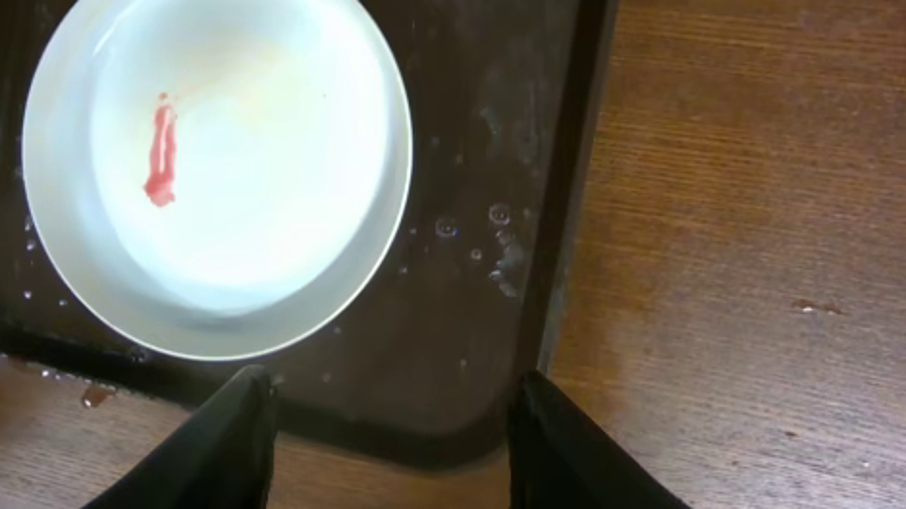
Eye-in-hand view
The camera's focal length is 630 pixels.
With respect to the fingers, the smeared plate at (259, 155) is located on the left.
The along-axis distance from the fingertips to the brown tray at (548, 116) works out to 18 cm.
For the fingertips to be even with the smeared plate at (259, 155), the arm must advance 20 cm.
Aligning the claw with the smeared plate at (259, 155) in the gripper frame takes 6 cm to the left and 4 cm down.
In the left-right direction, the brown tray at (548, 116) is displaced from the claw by 7 cm to the right.
